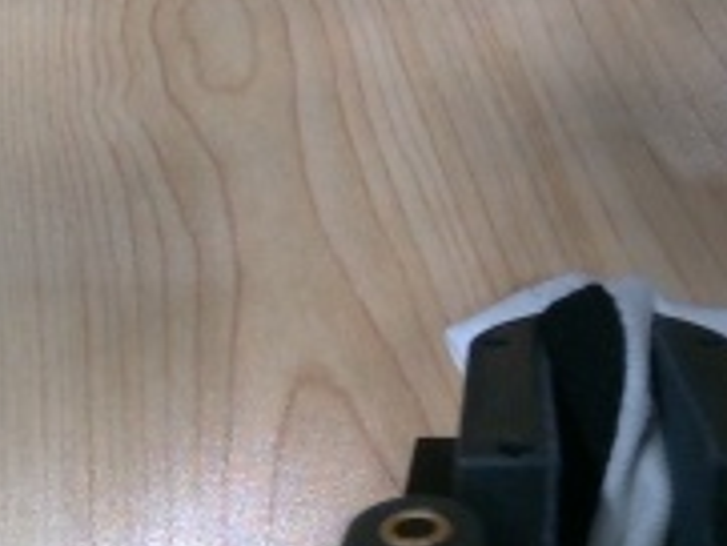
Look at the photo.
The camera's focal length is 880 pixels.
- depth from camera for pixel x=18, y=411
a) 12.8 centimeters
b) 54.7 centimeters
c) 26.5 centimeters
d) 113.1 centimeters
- a
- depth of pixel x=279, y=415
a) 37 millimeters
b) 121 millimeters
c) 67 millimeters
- b
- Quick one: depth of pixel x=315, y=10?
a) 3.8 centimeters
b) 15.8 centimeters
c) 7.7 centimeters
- b
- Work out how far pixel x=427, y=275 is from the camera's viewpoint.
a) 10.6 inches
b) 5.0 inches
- b
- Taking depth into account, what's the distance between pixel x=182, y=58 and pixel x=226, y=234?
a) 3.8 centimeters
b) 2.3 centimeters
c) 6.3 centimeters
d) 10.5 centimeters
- a
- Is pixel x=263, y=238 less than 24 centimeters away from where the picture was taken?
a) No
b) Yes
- b
